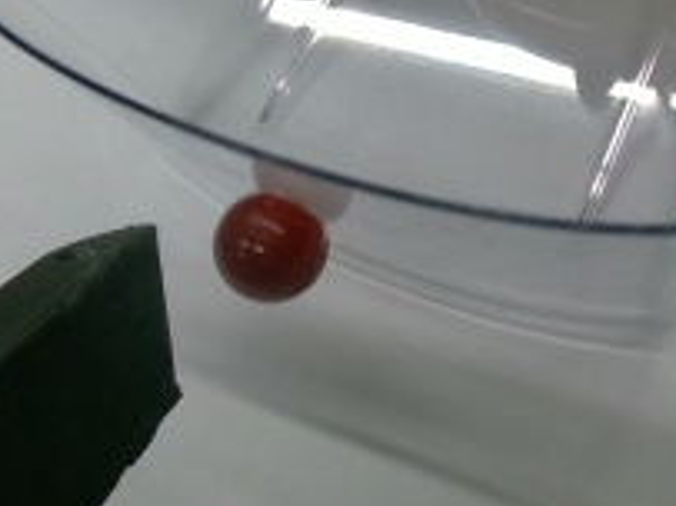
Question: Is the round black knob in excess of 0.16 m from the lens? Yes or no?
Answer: I don't see the round black knob anywhere in the frame.

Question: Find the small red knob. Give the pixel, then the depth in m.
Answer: [271, 248], 0.118 m

